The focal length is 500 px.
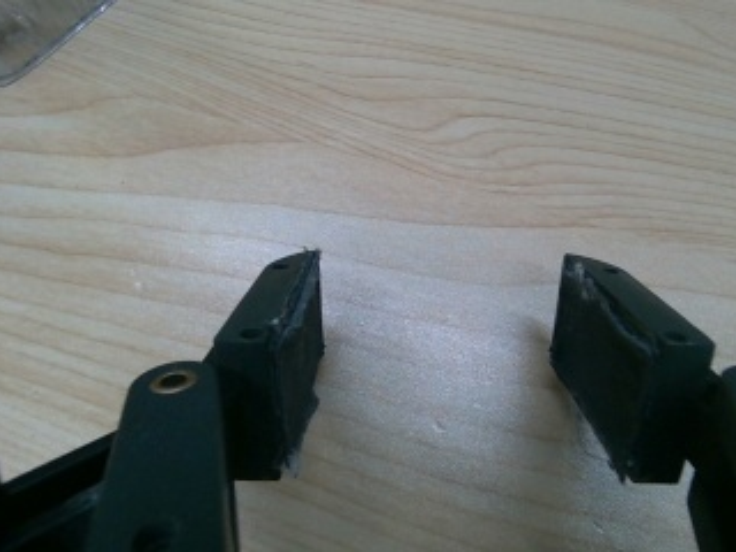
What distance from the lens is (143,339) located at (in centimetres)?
11.3

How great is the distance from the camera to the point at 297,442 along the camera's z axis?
0.078 meters

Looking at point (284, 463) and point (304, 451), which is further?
point (304, 451)

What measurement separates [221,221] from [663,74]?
5.44 inches

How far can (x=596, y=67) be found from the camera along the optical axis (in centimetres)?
15.1

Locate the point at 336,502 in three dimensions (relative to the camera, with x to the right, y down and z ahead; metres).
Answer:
(-0.006, 0.043, 0.094)

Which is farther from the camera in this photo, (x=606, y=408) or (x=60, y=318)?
(x=60, y=318)

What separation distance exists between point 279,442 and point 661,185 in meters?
0.116

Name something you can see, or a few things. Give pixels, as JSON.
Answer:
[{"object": "clear box", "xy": [1, 35]}]

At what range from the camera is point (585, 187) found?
0.128 m

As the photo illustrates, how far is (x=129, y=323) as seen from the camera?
0.377 feet

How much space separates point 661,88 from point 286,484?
0.492ft

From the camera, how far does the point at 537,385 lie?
10.3 cm

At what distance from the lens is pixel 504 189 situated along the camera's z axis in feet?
0.422

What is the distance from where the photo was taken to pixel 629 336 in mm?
69

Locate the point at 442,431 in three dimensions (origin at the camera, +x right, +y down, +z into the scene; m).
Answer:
(0.015, 0.031, 0.100)

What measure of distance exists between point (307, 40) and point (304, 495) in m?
0.135

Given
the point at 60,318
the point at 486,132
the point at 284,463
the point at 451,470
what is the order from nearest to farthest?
1. the point at 284,463
2. the point at 451,470
3. the point at 60,318
4. the point at 486,132
